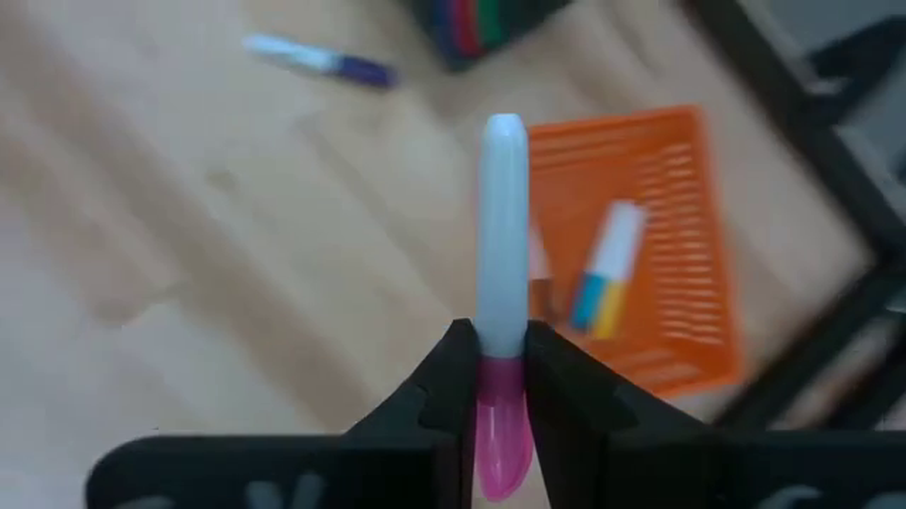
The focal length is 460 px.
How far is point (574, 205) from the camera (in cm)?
29.3
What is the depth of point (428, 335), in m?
0.283
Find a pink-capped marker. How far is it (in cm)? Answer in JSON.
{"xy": [504, 444], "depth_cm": 10.5}
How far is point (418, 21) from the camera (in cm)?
26.5
